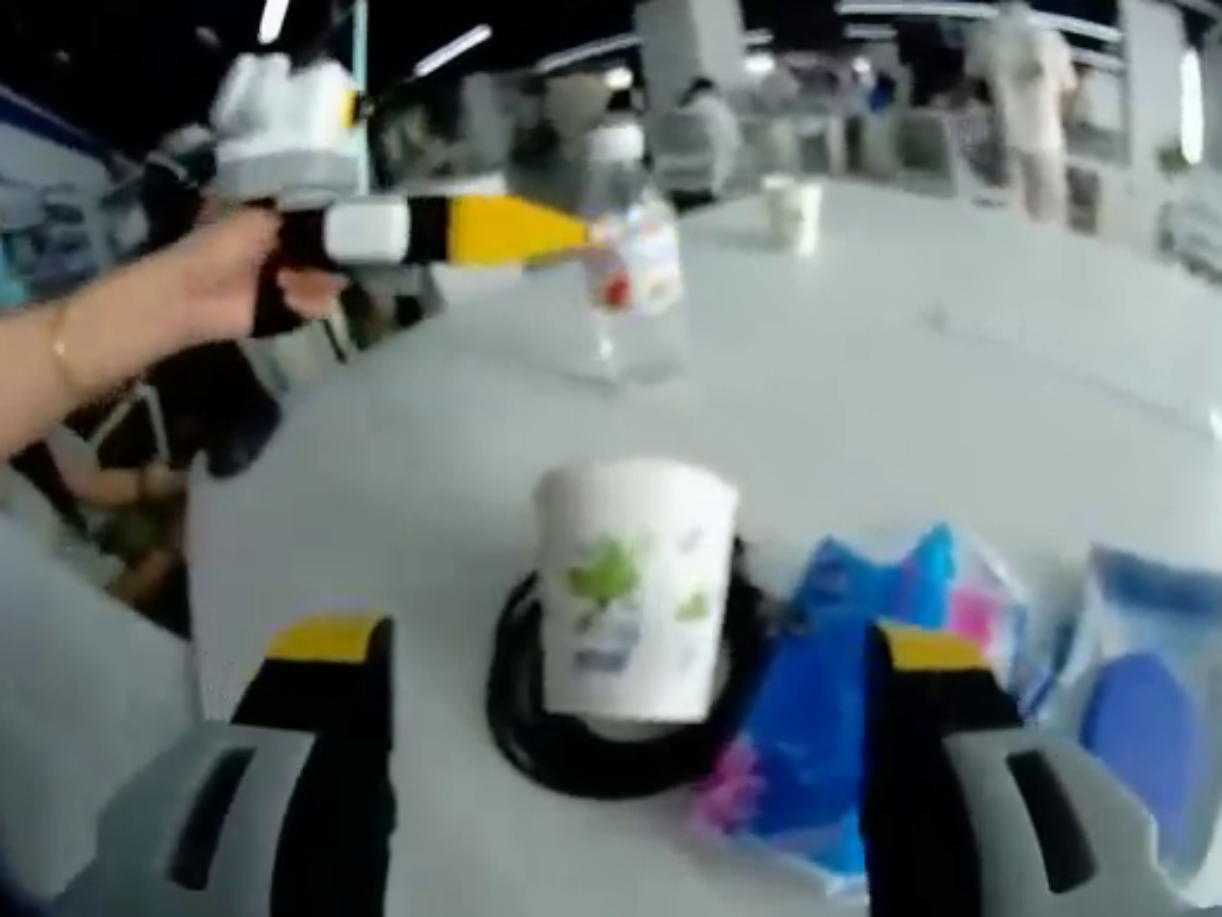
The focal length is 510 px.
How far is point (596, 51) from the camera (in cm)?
400.1
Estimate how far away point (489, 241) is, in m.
0.191
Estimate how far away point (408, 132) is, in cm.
422.5
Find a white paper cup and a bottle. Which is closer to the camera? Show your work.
White paper cup: pixel (792, 198), depth ≈ 52.2 cm
Bottle: pixel (632, 263), depth ≈ 29.0 cm
Depths: 29.0 < 52.2
Closer: bottle
